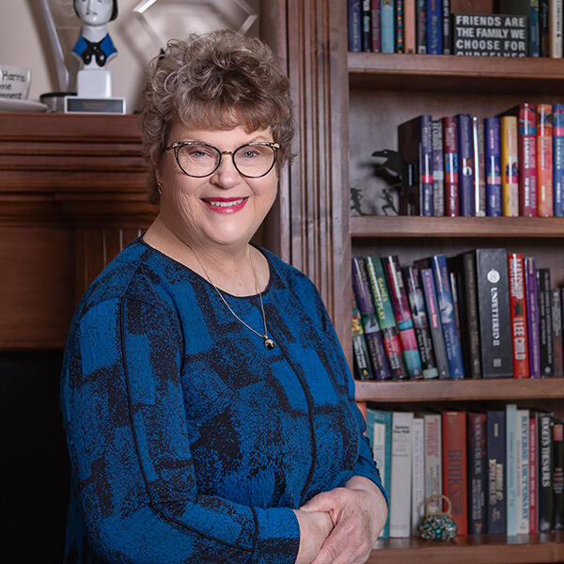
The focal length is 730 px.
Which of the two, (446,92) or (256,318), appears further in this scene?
(446,92)

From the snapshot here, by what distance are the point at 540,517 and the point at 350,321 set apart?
0.79 metres

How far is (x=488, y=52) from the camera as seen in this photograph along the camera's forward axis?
191cm

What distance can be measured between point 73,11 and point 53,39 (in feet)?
0.32

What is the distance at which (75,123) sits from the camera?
1614 mm

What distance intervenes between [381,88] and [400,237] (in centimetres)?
43

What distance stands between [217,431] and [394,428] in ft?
3.33

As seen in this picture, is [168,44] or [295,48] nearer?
[168,44]

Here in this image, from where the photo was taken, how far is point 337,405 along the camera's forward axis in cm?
121

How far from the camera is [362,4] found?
187cm

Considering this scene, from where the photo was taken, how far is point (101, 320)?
3.26 ft

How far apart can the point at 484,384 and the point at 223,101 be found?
1109 mm

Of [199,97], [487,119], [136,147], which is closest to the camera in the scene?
[199,97]

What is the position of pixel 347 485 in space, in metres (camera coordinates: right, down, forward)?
(0.11, 0.35, 1.24)

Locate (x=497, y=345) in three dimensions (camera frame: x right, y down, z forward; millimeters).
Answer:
(571, 168, 1921)

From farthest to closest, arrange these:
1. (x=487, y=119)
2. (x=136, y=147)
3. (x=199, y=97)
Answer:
(x=487, y=119), (x=136, y=147), (x=199, y=97)

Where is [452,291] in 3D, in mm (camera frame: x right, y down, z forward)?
(457, 26, 1946)

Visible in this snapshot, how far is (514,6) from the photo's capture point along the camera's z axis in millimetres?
2014

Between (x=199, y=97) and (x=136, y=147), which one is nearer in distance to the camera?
(x=199, y=97)

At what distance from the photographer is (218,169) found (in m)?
1.12

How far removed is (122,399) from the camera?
0.96m

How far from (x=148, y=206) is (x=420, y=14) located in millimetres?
872

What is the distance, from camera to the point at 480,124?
1.94 meters
